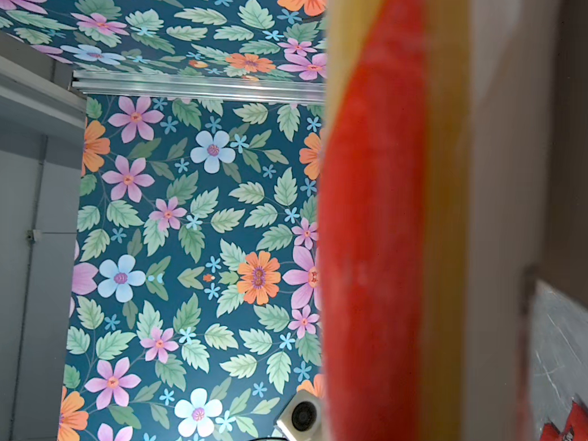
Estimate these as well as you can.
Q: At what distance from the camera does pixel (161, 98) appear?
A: 94.7cm, roughly.
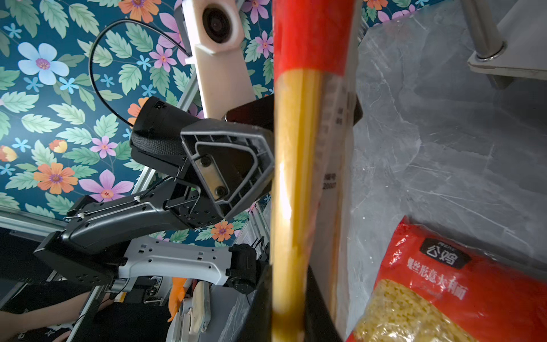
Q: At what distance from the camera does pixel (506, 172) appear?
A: 25.5cm, roughly.
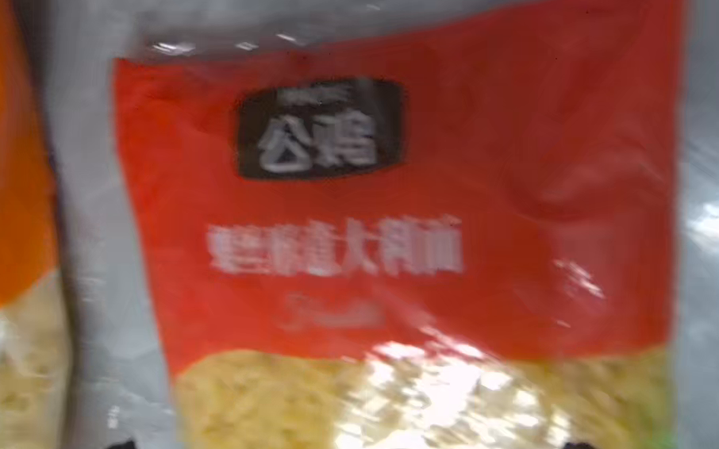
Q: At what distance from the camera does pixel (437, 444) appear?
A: 16.1cm, roughly.
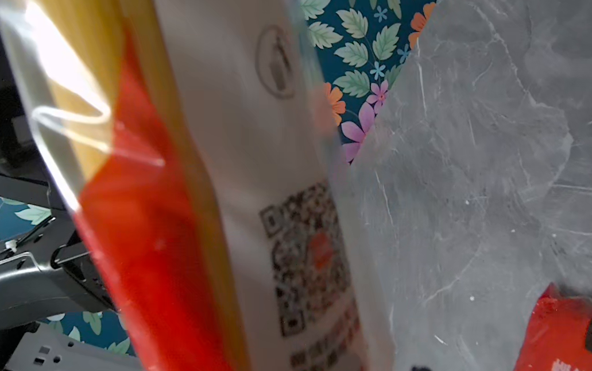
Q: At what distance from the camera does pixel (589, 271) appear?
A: 31.2cm, roughly.
